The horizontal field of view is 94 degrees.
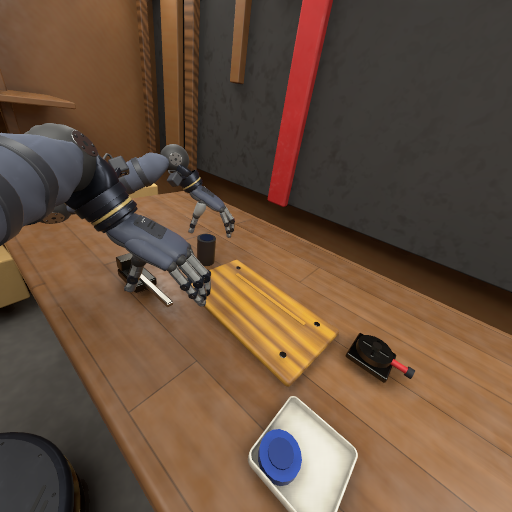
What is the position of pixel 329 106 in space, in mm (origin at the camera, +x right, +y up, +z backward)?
(345, 702, -1121)

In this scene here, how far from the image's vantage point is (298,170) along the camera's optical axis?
132.3 cm

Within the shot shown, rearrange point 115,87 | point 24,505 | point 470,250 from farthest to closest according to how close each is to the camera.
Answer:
point 115,87 → point 470,250 → point 24,505

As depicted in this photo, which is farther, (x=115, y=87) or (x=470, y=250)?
(x=115, y=87)

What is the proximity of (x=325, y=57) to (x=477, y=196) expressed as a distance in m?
0.862

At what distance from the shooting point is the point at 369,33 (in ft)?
3.104

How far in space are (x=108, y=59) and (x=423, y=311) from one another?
2278 mm

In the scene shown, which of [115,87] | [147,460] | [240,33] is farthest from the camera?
[115,87]

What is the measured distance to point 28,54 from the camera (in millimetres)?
1327

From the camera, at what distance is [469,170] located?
885 mm

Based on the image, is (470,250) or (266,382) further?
(470,250)

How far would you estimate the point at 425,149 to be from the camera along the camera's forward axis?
947mm

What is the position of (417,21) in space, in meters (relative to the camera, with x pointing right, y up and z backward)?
(0.576, 0.836, -0.851)

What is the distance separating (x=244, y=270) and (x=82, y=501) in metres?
0.851

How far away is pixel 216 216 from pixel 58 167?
94.2cm

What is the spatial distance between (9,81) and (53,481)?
6.213 feet

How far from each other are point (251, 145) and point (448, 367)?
1396 mm

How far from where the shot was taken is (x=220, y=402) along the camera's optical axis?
17.06 inches

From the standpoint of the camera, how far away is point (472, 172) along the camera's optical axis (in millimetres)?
881

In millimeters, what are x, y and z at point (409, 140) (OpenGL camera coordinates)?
(624, 469, -970)

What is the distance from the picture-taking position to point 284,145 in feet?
4.187

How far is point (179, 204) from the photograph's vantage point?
1217 mm

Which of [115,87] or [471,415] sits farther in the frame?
[115,87]
